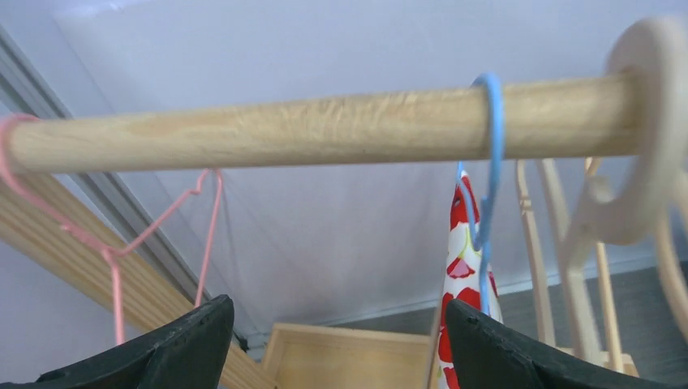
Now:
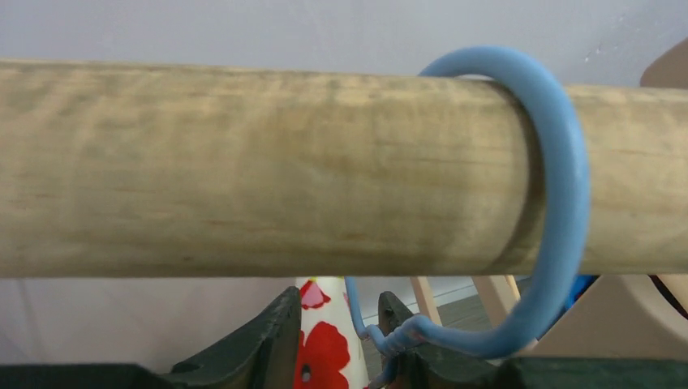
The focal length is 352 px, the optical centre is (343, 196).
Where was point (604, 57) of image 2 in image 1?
out of view
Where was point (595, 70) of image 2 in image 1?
out of view
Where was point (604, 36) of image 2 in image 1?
out of view
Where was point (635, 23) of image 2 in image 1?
out of view
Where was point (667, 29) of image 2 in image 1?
out of view
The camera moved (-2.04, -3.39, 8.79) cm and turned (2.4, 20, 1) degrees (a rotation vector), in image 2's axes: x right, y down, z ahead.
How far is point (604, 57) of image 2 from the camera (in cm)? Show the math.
In image 1: out of view, so can't triangulate
Depth ≈ 46.1 cm
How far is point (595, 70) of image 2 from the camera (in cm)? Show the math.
In image 1: out of view, so can't triangulate
Depth ≈ 47.5 cm
